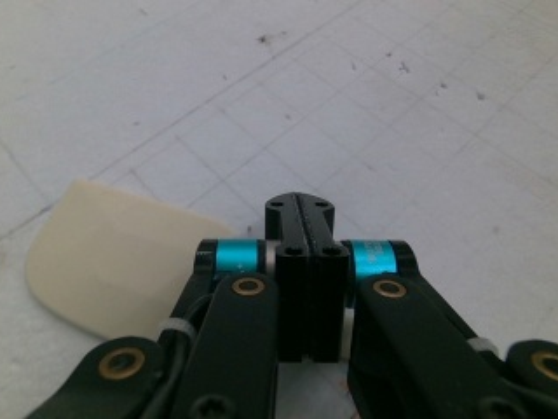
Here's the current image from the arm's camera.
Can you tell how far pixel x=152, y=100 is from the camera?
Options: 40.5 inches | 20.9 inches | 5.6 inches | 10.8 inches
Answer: 5.6 inches
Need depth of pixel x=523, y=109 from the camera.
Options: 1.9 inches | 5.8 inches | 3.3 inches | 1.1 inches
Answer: 5.8 inches
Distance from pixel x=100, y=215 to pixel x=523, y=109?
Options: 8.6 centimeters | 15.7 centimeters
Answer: 15.7 centimeters
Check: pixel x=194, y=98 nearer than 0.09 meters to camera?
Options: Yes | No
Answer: No
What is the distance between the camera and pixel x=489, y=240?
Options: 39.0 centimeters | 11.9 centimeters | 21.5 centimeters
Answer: 11.9 centimeters
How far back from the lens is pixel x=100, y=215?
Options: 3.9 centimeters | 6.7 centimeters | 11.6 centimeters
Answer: 11.6 centimeters
